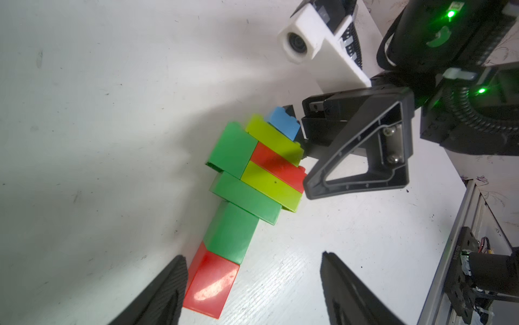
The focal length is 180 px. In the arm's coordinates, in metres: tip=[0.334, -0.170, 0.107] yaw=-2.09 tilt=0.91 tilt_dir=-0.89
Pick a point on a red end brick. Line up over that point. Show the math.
Red end brick: pixel (210, 281)
Going straight down, the gripper lands at: (222, 251)
Error right in the image ~ -0.008 m
Error up in the image ~ -0.020 m
Image right, in the arm's axes = (cos(yaw), sin(yaw)) = (cos(-2.09), sin(-2.09)) = (-0.496, -0.868)
Image up, in the arm's axes = (-sin(yaw), cos(yaw)) = (0.868, -0.496)
Move = error right * image right + error up * image up = -0.008 * (-0.496, -0.868) + (-0.020) * (0.868, -0.496) = (-0.013, 0.017) m
Target = tip + move = (0.334, -0.170) + (-0.013, 0.017) = (0.321, -0.153) m
Length of the move = sqrt((-0.013)**2 + 0.017**2) = 0.021 m
Lined up to begin with (within 0.02 m)? 0.021 >= 0.02, so no
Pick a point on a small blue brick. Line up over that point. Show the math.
Small blue brick: pixel (283, 123)
Going straight down, the gripper lands at: (222, 251)
Error right in the image ~ 0.047 m
Error up in the image ~ 0.111 m
Image right, in the arm's axes = (cos(yaw), sin(yaw)) = (cos(-2.09), sin(-2.09)) = (-0.496, -0.868)
Image up, in the arm's axes = (-sin(yaw), cos(yaw)) = (0.868, -0.496)
Move = error right * image right + error up * image up = 0.047 * (-0.496, -0.868) + 0.111 * (0.868, -0.496) = (0.073, -0.096) m
Target = tip + move = (0.334, -0.170) + (0.073, -0.096) = (0.407, -0.266) m
Length of the move = sqrt(0.073**2 + (-0.096)**2) = 0.121 m
Lined up to begin with (within 0.02 m)? 0.121 >= 0.02, so no
